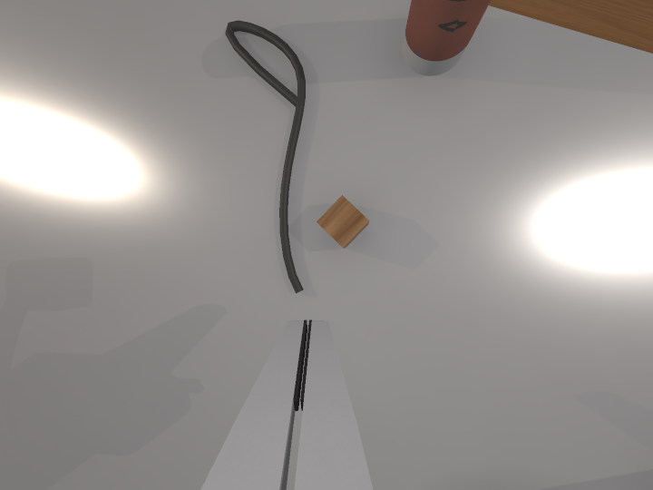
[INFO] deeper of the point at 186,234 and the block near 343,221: the point at 186,234
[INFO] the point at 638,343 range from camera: 16.6 centimetres
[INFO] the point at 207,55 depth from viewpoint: 21.6 centimetres
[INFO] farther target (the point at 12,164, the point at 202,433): the point at 12,164
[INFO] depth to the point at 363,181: 19.5 centimetres
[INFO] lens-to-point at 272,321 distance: 20.3 centimetres
